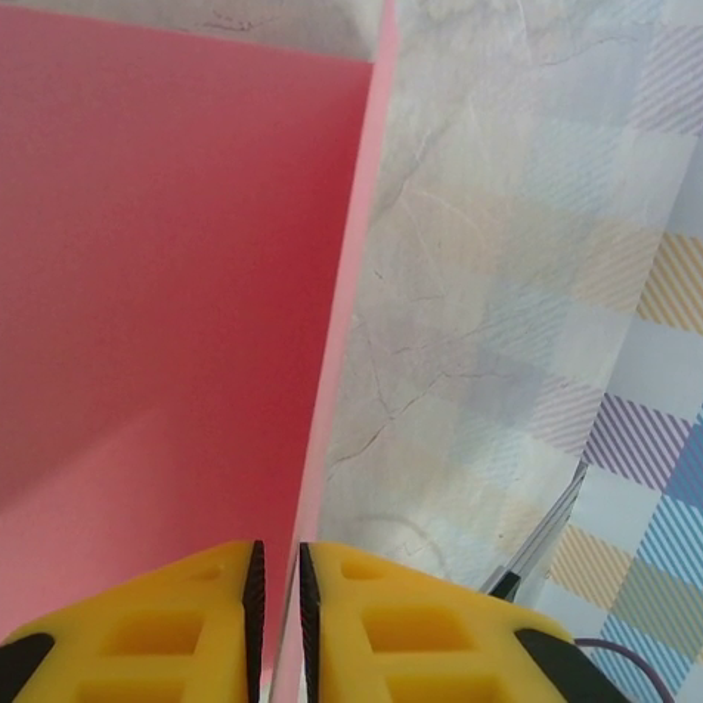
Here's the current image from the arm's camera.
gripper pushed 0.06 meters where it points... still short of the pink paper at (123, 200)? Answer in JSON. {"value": false}
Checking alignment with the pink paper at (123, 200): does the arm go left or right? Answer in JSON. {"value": "left"}
